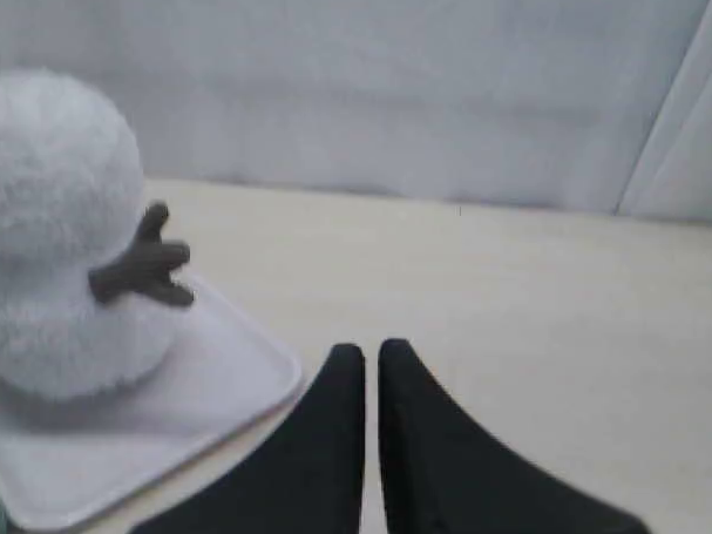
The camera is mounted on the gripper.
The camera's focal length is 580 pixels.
the spot at (x=275, y=95) range from camera: 65.5 cm.
real distance the spot at (x=275, y=95) to the spot at (x=699, y=459): 52.5 cm.
the spot at (x=310, y=249) to the spot at (x=321, y=176) straight line: 15.4 cm.
